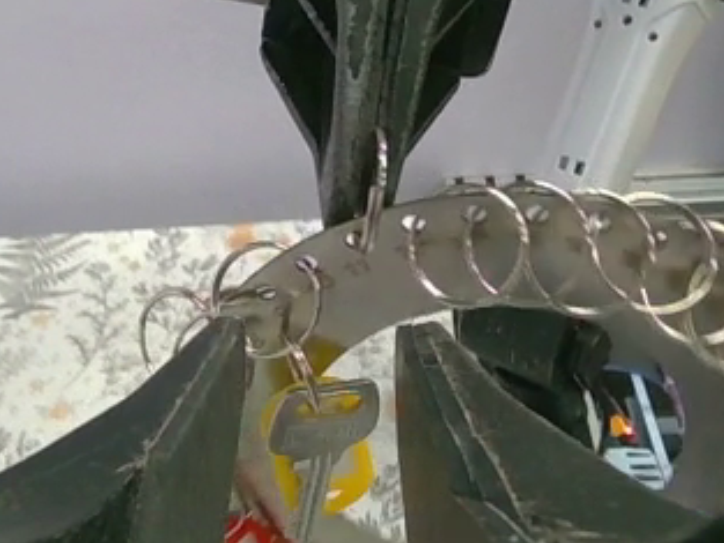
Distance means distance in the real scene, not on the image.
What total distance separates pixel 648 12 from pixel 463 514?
0.491 m

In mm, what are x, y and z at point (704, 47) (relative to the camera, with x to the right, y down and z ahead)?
(305, -200, 797)

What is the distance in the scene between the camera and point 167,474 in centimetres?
8.4

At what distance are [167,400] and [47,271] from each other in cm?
77.6

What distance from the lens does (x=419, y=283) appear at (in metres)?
0.171

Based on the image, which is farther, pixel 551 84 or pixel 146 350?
pixel 551 84

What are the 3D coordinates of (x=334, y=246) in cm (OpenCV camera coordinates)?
(-0.5, -0.5, 17.1)

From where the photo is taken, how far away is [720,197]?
0.849 meters

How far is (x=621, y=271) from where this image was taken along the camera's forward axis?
17.2 cm

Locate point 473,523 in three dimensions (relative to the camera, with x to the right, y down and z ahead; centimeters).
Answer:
(0.9, 2.0, 7.4)

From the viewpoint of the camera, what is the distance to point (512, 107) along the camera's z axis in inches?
33.54

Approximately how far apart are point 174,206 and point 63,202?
114 mm

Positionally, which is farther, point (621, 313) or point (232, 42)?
point (232, 42)

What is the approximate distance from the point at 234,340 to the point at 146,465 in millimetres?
50

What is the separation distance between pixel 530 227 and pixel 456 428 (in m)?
0.078

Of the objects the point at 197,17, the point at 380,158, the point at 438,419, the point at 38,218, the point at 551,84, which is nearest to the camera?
the point at 438,419

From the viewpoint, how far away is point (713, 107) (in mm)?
837

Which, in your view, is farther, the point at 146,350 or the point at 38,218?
the point at 38,218

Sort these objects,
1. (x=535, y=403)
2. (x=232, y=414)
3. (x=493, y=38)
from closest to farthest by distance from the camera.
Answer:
(x=232, y=414) → (x=493, y=38) → (x=535, y=403)

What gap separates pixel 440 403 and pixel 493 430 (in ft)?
0.034

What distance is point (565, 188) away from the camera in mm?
548

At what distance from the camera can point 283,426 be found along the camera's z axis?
174mm

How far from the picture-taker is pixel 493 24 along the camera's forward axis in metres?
0.228
